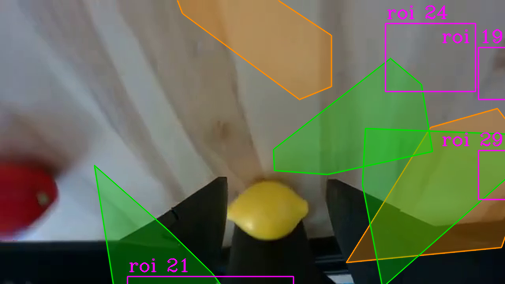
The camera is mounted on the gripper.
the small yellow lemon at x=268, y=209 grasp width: 1.9 in.
